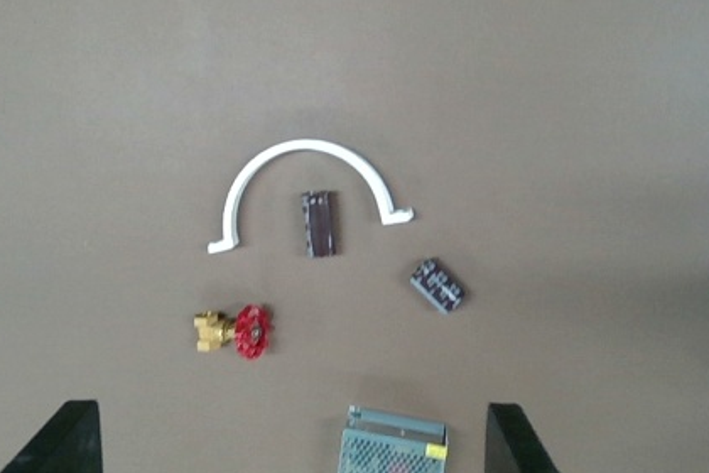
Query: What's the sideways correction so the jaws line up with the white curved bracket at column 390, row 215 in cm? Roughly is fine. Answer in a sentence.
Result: The sideways correction needed to align the end effector with the white curved bracket at column 390, row 215 is 6cm right.
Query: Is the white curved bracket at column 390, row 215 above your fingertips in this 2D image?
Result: Yes.
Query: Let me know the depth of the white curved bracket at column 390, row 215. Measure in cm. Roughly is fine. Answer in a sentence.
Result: The camera is separated from the white curved bracket at column 390, row 215 by 61cm.
